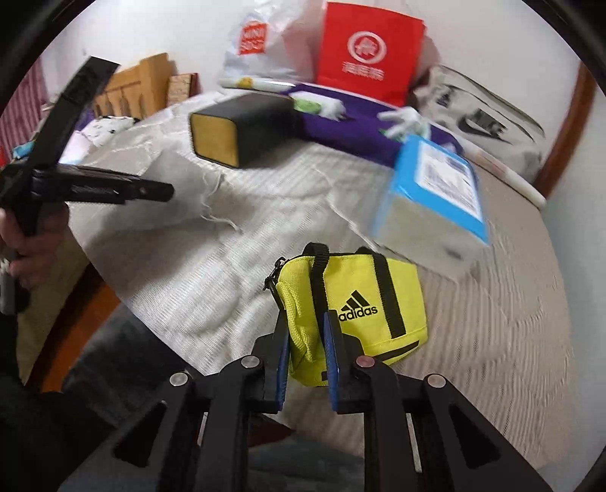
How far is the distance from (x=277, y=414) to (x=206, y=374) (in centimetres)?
5.0

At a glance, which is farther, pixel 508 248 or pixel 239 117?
pixel 508 248

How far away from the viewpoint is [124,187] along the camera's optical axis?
0.120m

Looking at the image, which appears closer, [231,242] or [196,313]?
[196,313]

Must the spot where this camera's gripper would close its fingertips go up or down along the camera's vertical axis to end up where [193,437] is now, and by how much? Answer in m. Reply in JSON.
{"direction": "down", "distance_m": 0.019}

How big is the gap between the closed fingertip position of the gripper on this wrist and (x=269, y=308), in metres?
0.037

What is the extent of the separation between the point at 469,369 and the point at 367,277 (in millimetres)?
119

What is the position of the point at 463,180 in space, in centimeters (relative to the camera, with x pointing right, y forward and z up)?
(15.3, 18.4, 7.7)

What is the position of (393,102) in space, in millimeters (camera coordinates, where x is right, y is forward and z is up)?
(201, 437, 367)

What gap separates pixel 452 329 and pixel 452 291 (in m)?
0.037

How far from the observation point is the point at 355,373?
73 millimetres

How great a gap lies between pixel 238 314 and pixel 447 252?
0.165 m

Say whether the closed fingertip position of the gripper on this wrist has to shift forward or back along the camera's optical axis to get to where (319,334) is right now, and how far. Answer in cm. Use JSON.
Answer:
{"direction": "back", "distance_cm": 1.8}

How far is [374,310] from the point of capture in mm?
131

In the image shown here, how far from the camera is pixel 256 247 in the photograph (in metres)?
0.182

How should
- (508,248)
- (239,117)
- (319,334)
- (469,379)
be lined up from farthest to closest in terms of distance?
(508,248)
(239,117)
(469,379)
(319,334)

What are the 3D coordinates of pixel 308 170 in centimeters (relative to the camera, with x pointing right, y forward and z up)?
(0.1, 25.7, 10.1)

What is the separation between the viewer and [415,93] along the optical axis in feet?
1.342

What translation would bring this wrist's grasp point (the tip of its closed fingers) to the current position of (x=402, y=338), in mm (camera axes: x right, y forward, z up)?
(57, 2, -14)

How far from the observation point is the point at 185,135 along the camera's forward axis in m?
0.300

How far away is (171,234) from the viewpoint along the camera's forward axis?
0.181 m

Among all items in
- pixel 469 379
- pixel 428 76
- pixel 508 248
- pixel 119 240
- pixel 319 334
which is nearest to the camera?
pixel 319 334

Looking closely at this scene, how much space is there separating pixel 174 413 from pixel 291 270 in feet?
0.291

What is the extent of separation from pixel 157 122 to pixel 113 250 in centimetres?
34.6

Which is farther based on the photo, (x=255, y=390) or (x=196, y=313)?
(x=196, y=313)

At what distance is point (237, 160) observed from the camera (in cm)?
23.3

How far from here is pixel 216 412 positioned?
0.051m
